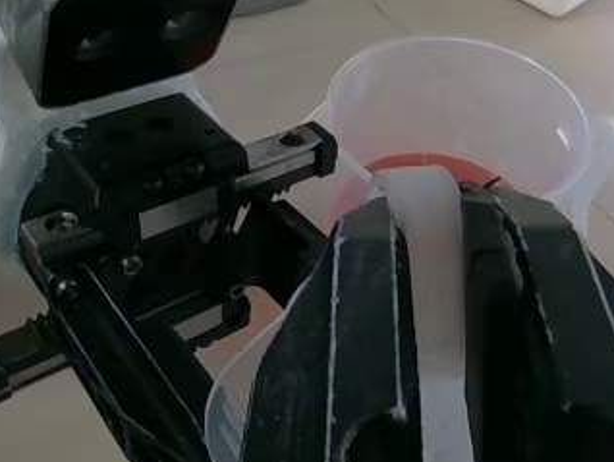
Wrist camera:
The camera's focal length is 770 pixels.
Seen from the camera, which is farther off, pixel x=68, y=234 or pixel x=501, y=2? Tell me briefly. Pixel x=501, y=2, I'd say.
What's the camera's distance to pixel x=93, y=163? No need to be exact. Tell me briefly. 16 centimetres, roughly.
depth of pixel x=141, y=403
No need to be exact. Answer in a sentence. It's about 14 centimetres away.
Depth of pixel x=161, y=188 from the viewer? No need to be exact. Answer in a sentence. That's 16 centimetres.
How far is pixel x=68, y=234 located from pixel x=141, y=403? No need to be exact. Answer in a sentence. I get 4 centimetres.
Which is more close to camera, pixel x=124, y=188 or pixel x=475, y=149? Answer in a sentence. It looks like pixel x=124, y=188 is nearer.
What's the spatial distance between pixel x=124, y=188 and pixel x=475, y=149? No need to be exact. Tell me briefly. roughly 17 centimetres
